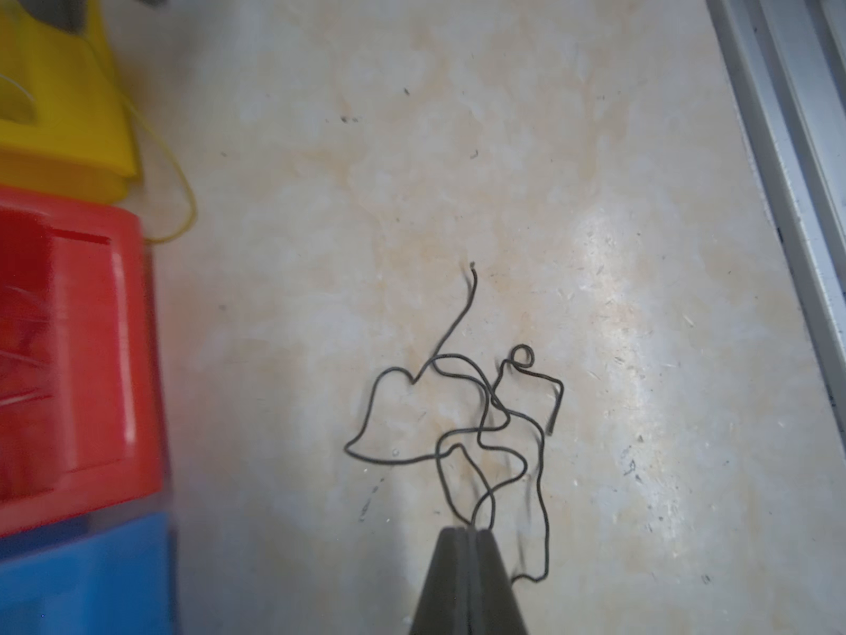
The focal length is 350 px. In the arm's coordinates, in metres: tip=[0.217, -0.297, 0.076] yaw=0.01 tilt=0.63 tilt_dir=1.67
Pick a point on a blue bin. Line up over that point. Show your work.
Blue bin: pixel (92, 585)
Where the gripper would land: (465, 478)
Gap right in the picture ≈ -0.120 m
Gap up in the picture ≈ -0.022 m
Picture right, in the arm's axes = (cos(yaw), sin(yaw)) = (cos(0.01), sin(0.01)) = (1.000, 0.010)
Picture up, in the arm's axes = (-sin(yaw), cos(yaw)) = (-0.010, 1.000)
Move = gap right * picture right + gap up * picture up = -0.120 * (1.000, 0.010) + (-0.022) * (-0.010, 1.000) = (-0.120, -0.023) m
Target = tip + move = (0.217, -0.297) + (-0.120, -0.023) = (0.097, -0.320) m
Length of the move = sqrt((-0.120)^2 + (-0.023)^2) = 0.122 m
Lined up before moving (within 0.02 m)? 0.122 >= 0.02, so no
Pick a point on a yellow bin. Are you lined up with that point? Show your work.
Yellow bin: pixel (32, 128)
Where the gripper would land: (465, 478)
Gap right in the picture ≈ -0.168 m
Gap up in the picture ≈ 0.133 m
Picture right, in the arm's axes = (cos(yaw), sin(yaw)) = (cos(0.01), sin(0.01)) = (1.000, 0.010)
Picture up, in the arm's axes = (-sin(yaw), cos(yaw)) = (-0.010, 1.000)
Move = gap right * picture right + gap up * picture up = -0.168 * (1.000, 0.010) + 0.133 * (-0.010, 1.000) = (-0.169, 0.131) m
Target = tip + move = (0.217, -0.297) + (-0.169, 0.131) = (0.048, -0.166) m
Length of the move = sqrt((-0.169)^2 + 0.131^2) = 0.214 m
Lined up (within 0.02 m)? 0.214 >= 0.02, so no
